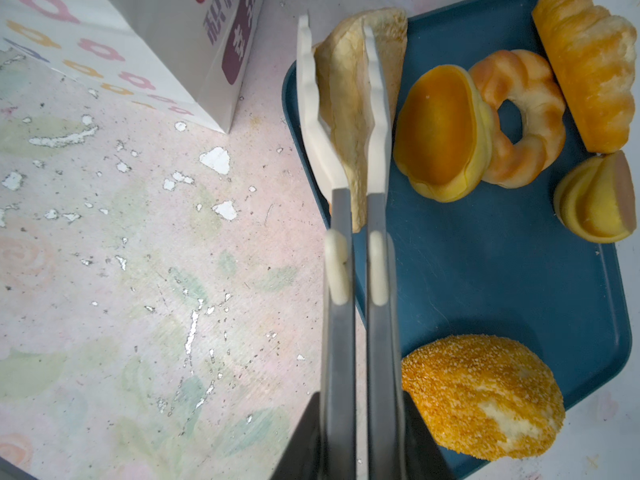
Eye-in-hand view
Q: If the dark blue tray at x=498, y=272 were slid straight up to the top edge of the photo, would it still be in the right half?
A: Yes.
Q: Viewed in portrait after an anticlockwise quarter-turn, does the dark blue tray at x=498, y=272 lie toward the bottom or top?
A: Top.
